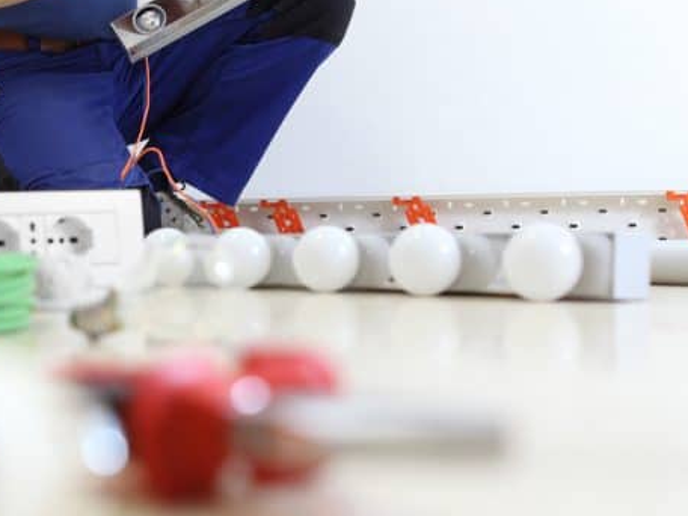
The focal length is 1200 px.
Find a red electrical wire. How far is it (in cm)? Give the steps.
Pixel: (156, 150)
Edges: (142, 61), (213, 224)
Size in the image = sqrt((213 - 142)^2 + (224 - 61)^2) = 178 px
True size ≈ 26.1 cm
Depth = focal length * true size / size in the image = 1200 * 26.1 / 178 = 176.0 cm
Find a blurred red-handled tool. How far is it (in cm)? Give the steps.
Pixel: (266, 423)
Edges: (71, 379), (503, 435)
Size in the image = sqrt((503 - 71)^2 + (435 - 379)^2) = 436 px
True size ≈ 15.3 cm
Depth = focal length * true size / size in the image = 1200 * 15.3 / 436 = 42.1 cm
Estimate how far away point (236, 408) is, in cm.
41.8
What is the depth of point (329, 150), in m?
2.12
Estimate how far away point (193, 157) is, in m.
1.81
